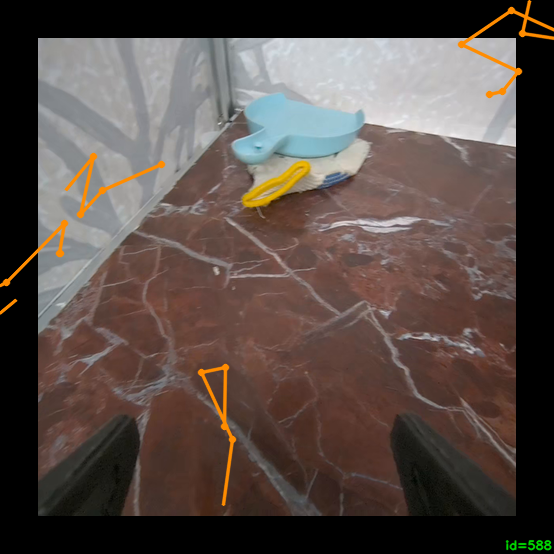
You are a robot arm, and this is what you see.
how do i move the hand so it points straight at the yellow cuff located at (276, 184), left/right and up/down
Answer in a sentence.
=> To aim the arm at the yellow cuff located at (276, 184), jog it 1.2 centimetres to the right and 4.6 centimetres up.
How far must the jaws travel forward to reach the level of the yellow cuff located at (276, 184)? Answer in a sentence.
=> The approach-axis offset between the TCP and the yellow cuff located at (276, 184) is 19.9 centimetres.
